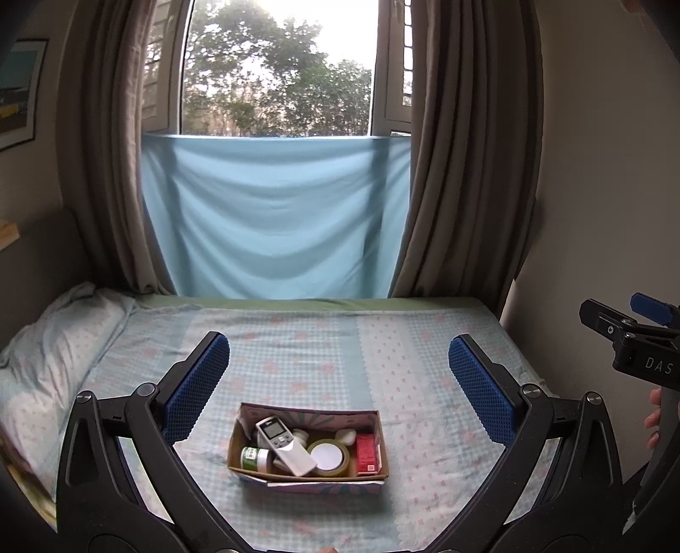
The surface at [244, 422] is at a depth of 49.0 cm.
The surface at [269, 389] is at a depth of 65.1 cm.
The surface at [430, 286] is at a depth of 101.6 cm.
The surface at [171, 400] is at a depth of 6.3 cm.
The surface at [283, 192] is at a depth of 101.7 cm.
